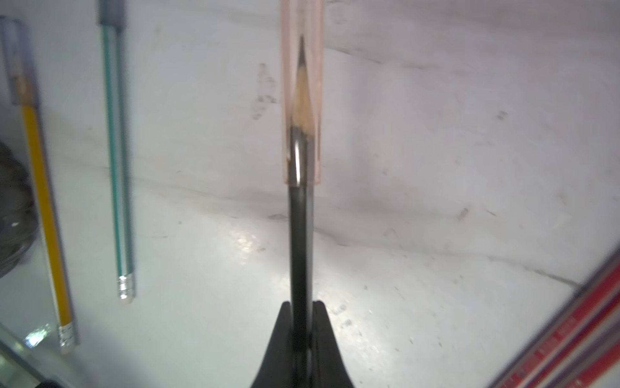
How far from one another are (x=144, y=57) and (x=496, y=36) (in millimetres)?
195

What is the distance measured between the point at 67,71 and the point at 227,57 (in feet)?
0.338

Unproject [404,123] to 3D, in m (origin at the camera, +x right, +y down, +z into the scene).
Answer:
(0.055, -0.035, 0.120)

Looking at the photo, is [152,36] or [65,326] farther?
[65,326]

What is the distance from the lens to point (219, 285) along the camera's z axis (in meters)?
0.140

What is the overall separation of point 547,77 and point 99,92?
0.252 metres

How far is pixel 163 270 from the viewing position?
0.143 metres

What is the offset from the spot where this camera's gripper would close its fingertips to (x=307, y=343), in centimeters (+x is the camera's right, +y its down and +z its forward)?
(0.1, -0.4, -2.4)

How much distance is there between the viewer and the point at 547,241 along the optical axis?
0.395ft

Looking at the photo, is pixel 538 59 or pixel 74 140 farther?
pixel 74 140

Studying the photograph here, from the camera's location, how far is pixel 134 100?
0.132 m

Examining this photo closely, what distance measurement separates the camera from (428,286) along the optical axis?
129 millimetres

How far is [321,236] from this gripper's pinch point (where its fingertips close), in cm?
4.5

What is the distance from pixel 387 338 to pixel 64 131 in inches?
9.33

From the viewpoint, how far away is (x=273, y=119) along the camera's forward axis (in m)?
0.126

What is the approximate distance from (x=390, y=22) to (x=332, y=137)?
2.50 inches

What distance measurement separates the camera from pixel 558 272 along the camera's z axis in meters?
0.122

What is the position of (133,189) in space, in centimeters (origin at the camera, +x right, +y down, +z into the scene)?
(-10.9, -0.1, 13.9)

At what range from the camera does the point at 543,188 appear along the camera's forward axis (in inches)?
4.63

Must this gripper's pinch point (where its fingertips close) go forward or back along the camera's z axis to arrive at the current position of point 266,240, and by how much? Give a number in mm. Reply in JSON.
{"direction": "forward", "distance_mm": 39}

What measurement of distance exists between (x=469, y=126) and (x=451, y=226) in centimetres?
5.2

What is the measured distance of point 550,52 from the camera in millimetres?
111

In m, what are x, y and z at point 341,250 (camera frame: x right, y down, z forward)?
(0.022, 0.033, 0.131)

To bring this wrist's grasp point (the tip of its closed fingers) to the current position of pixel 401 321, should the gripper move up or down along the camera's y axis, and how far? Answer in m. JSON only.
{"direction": "down", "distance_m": 0.024}

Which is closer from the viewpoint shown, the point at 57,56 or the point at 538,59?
the point at 538,59
